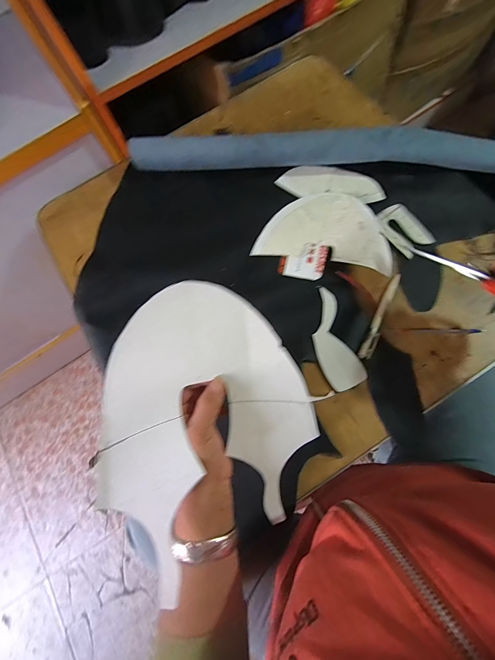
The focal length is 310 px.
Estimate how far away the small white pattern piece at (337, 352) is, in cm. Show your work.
Endpoints: (319, 288), (359, 384)
Physical size ≈ 14.0 cm
Size in the image = √((359 − 319)² + (384 − 288)²) = 104 px
Distance from the camera = focal length × physical size / size in the image = 310 × 14.0 / 104 = 41.7 cm
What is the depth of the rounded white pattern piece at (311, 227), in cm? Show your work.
Endpoints: (254, 243), (394, 265)
Physical size ≈ 20.4 cm
Size in the image = √((394 − 254)² + (265 − 243)²) = 142 px
Distance from the camera = focal length × physical size / size in the image = 310 × 20.4 / 142 = 44.5 cm
